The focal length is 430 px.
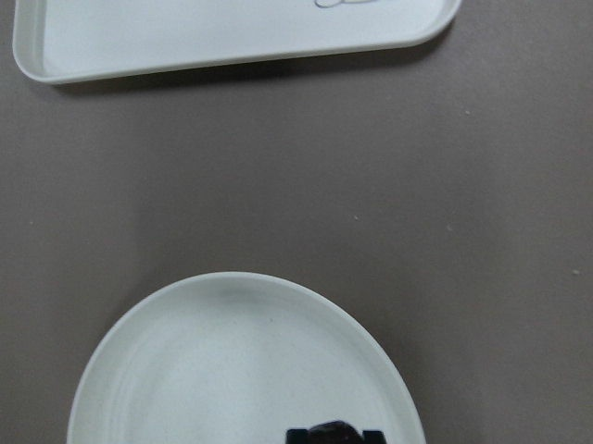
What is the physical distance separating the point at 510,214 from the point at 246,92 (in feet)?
0.547

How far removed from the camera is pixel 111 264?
0.267m

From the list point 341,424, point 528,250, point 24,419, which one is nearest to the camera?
point 341,424

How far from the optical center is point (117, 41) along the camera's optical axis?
11.28 inches

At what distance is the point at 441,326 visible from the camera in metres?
0.224

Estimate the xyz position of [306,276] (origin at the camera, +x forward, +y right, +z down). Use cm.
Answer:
(24.2, 0.5, 3.1)

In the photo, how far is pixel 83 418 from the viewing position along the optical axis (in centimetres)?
23.6

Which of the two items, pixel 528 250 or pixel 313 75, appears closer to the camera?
pixel 528 250

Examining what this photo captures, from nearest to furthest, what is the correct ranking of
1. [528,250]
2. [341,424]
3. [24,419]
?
[341,424], [528,250], [24,419]

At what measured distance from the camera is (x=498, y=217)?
0.226 meters

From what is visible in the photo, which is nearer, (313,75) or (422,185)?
(422,185)

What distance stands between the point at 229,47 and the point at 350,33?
0.076 meters

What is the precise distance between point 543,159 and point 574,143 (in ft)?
0.057

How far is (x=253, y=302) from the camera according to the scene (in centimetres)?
22.9

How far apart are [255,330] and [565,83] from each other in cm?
21.5

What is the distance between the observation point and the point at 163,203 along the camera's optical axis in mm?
265

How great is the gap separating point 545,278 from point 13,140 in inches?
13.44

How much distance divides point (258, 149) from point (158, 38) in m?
0.104

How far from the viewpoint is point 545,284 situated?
0.716 ft

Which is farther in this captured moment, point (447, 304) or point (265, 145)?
point (265, 145)

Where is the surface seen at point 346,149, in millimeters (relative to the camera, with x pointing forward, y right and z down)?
(247, 28, -41)

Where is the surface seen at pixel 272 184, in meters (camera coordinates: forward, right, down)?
(0.253, -0.015, -0.021)

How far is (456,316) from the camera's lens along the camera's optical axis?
8.81 inches
